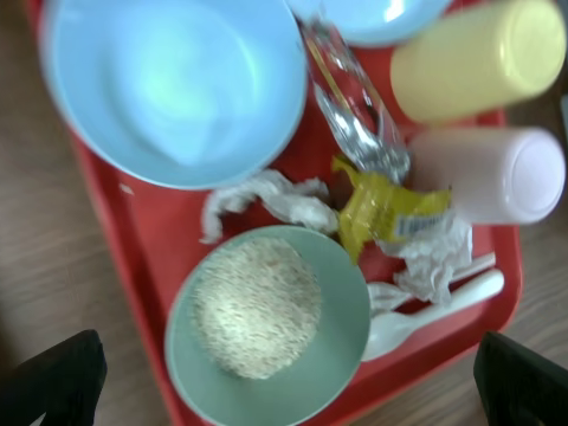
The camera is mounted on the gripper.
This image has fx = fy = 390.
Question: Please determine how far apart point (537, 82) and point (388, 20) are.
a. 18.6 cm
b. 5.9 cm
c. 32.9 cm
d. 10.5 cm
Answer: d

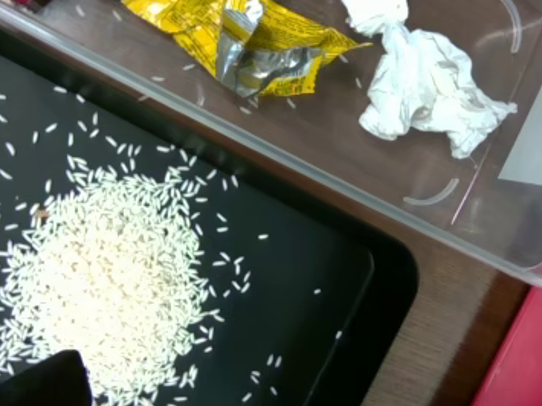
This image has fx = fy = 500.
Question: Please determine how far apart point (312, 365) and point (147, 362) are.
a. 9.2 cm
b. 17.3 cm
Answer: a

